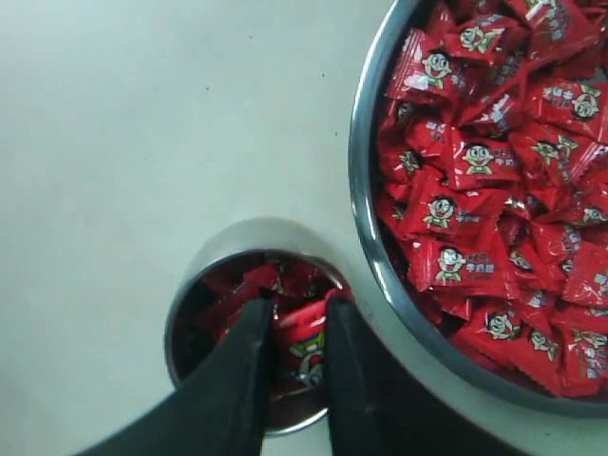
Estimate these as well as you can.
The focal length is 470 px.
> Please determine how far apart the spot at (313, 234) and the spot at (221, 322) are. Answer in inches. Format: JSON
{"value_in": 3.0}
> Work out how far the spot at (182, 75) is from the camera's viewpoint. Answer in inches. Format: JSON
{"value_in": 9.0}
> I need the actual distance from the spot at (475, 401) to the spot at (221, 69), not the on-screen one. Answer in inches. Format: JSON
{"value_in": 8.4}
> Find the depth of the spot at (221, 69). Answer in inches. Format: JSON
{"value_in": 9.0}
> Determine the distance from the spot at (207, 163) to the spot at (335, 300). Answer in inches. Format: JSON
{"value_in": 5.4}
